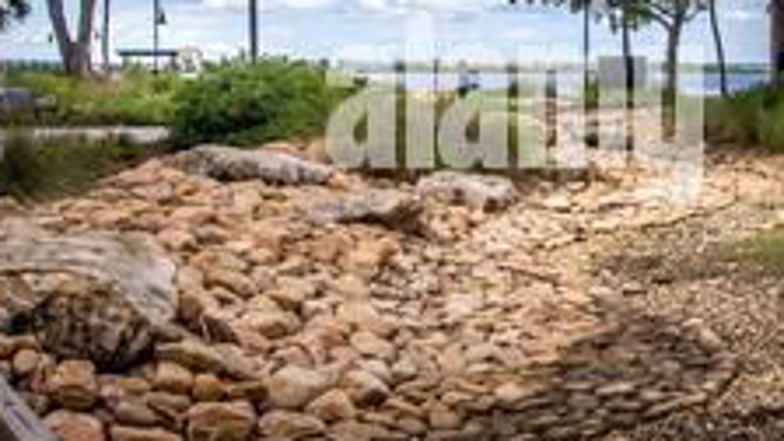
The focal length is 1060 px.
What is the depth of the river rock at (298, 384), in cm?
523.0
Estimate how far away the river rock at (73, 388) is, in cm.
483.2
